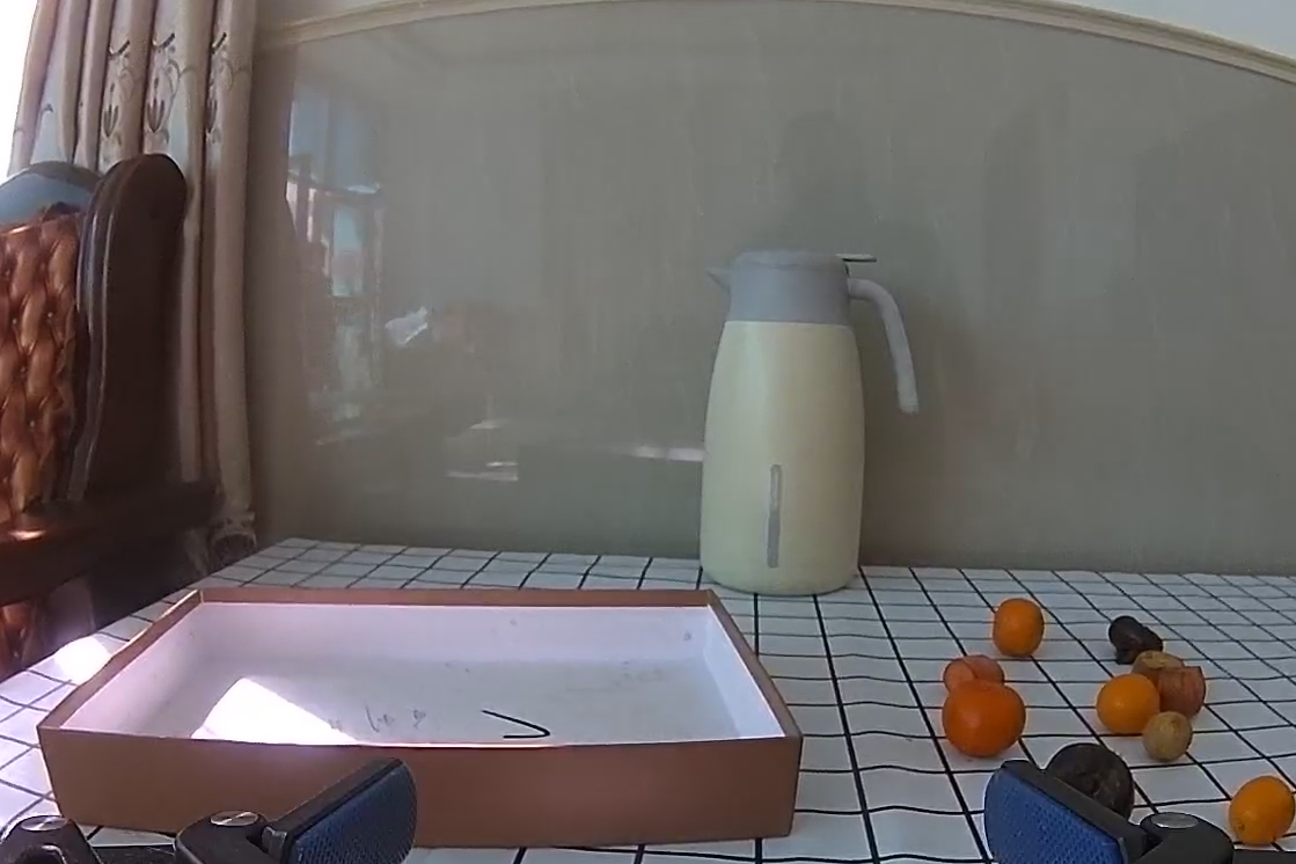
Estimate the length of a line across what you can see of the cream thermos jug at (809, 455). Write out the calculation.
Real size ≈ 26.9 cm
Edge pixels: (803, 593), (818, 254)
Size in pixels = sqrt((818 - 803)^2 + (593 - 254)^2) = 339 px
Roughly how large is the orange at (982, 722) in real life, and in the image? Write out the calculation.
Real size ≈ 3.7 cm
Edge pixels: (978, 756), (988, 682)
Size in pixels = sqrt((988 - 978)^2 + (756 - 682)^2) = 75 px
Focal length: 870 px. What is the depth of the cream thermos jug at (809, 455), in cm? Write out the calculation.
Distance = focal length * real size / size in pixels = 870 * 26.9 / 339 = 69.0 cm
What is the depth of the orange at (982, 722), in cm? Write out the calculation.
Distance = focal length * real size / size in pixels = 870 * 3.7 / 75 = 42.9 cm
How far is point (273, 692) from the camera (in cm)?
45.1
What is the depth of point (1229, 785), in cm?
37.4
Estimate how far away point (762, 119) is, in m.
0.74
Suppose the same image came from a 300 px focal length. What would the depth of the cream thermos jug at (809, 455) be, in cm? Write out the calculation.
Distance = focal length * real size / size in pixels = 300 * 26.9 / 339 = 23.8 cm
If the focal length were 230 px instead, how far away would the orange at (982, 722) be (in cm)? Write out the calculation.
Distance = focal length * real size / size in pixels = 230 * 3.7 / 75 = 11.3 cm
